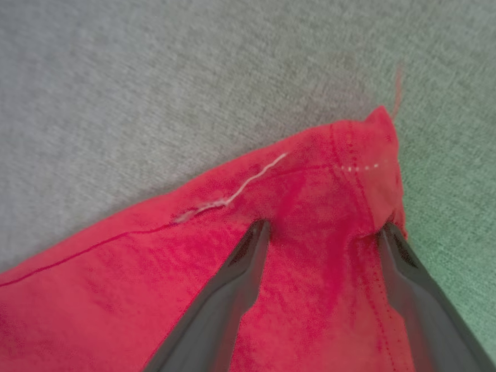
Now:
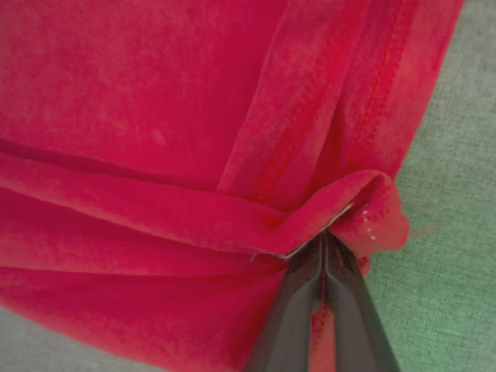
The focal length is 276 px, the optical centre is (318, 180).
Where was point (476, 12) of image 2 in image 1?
out of view
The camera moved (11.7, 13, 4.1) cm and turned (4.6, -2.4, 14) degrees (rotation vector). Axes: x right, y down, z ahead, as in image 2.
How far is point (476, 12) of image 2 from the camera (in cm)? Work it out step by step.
In image 1: out of view, so can't triangulate
Depth by eye ≈ 6.5 cm
